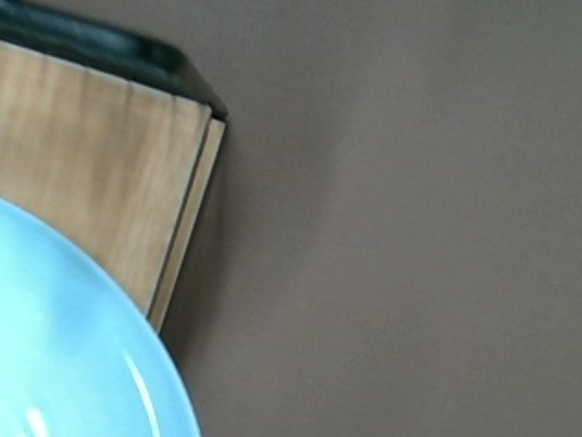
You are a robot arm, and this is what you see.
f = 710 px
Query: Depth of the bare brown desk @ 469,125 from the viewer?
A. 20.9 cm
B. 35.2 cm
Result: B
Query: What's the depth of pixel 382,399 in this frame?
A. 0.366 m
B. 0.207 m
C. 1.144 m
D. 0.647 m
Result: A
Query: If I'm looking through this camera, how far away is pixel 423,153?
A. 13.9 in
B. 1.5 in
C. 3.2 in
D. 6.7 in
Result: A
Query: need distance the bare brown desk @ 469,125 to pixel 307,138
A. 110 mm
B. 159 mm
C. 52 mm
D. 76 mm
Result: D
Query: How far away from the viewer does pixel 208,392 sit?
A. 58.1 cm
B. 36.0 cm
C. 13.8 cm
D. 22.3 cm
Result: B
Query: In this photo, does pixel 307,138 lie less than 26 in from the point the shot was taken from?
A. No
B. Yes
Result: B
